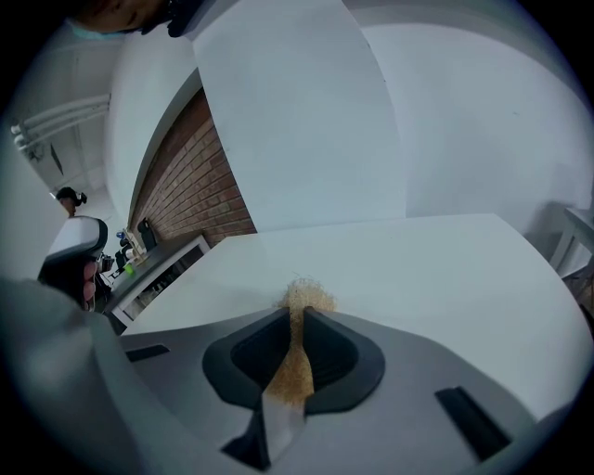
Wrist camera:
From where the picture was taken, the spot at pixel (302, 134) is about 24 centimetres away.
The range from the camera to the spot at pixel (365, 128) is 20 centimetres.
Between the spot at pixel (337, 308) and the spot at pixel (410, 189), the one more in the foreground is the spot at pixel (337, 308).
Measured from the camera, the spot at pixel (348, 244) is 24 centimetres away.
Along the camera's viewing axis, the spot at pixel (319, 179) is 28 centimetres out.
